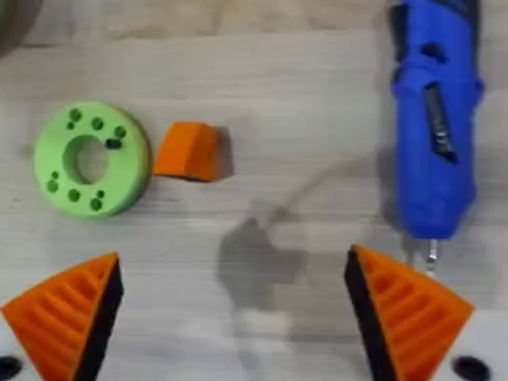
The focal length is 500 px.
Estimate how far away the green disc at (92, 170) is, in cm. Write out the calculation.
Real size ≈ 8.5 cm
Endpoints: (92, 102), (92, 216)
Size in pixels = 216 − 102 = 114 px
Depth = focal length × real size ÷ size in pixels = 500 × 8.5 ÷ 114 = 37.3 cm
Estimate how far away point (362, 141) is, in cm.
35.1
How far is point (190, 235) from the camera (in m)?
0.381
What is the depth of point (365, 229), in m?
0.354
